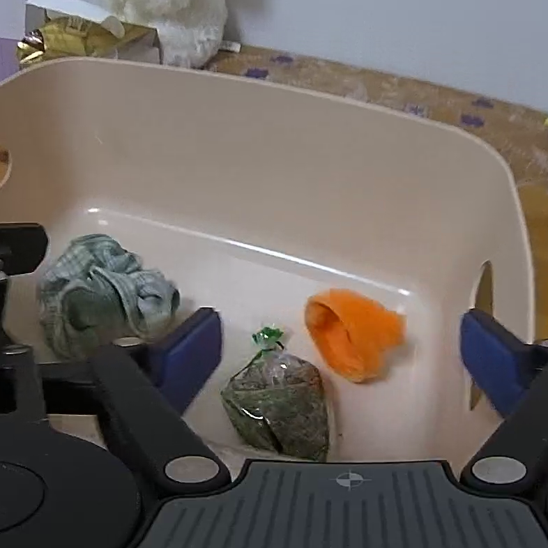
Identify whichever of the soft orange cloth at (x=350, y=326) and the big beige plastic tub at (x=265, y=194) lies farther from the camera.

big beige plastic tub

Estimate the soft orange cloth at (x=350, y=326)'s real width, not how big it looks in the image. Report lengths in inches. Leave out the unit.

1.8

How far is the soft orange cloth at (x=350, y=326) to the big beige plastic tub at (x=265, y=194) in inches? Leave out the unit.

4.4

